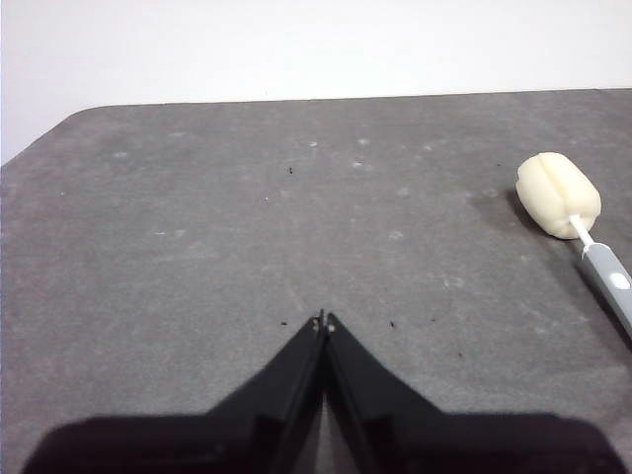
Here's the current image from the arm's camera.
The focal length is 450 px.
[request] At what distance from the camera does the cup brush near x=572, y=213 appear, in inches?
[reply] 14.2 in.
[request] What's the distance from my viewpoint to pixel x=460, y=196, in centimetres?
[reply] Estimated at 44.9 cm.
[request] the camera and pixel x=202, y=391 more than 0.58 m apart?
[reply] no
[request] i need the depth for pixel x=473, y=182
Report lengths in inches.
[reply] The camera is 18.7 in from pixel x=473, y=182.
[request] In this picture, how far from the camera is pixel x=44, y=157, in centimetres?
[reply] Somewhere near 54.5 cm.
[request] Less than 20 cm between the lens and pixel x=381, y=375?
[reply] yes
